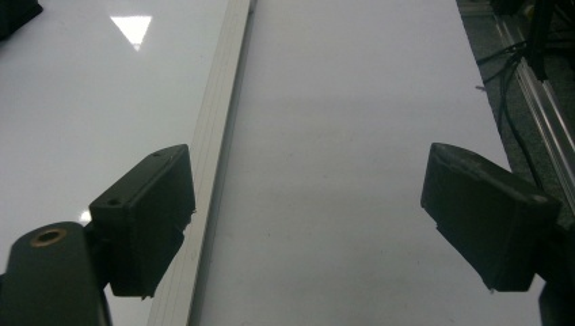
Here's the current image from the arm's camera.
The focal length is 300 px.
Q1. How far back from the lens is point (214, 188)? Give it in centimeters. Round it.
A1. 15 centimeters.

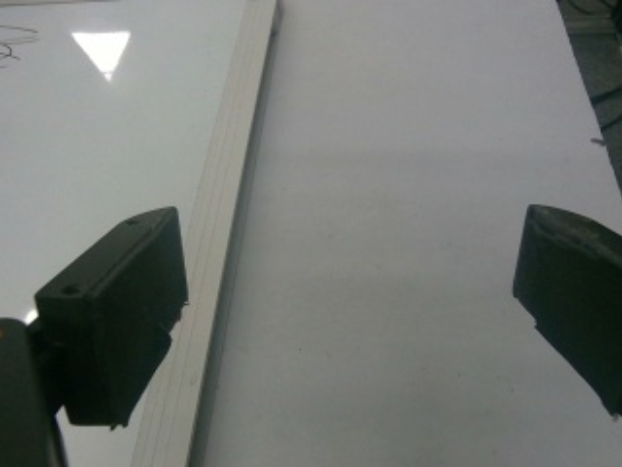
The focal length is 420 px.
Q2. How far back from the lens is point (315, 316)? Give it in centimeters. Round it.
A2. 15 centimeters.

